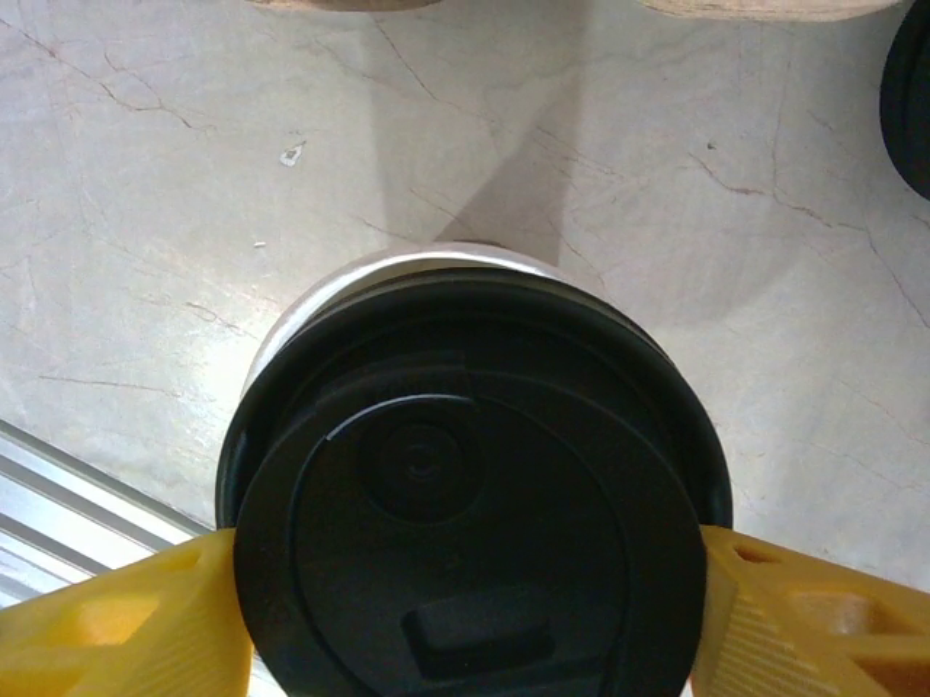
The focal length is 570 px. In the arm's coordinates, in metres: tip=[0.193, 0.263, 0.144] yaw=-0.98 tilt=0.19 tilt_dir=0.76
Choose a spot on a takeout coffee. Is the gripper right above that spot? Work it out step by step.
Takeout coffee: pixel (465, 492)
Going straight down, the gripper lands at: (467, 565)
Error right in the image ~ 0.001 m
Error up in the image ~ 0.019 m
Image right, in the arm's axes = (cos(yaw), sin(yaw)) = (cos(-0.98), sin(-0.98)) = (0.557, -0.830)
Image up, in the arm's axes = (-sin(yaw), cos(yaw)) = (0.830, 0.557)
Move = error right * image right + error up * image up = 0.001 * (0.557, -0.830) + 0.019 * (0.830, 0.557) = (0.016, 0.010) m
New position = tip + move = (0.193, 0.263) + (0.016, 0.010) = (0.209, 0.273) m
Distance to move = sqrt(0.016**2 + 0.010**2) = 0.019 m
Lined up (within 0.02 m)? 0.019 < 0.02, so yes
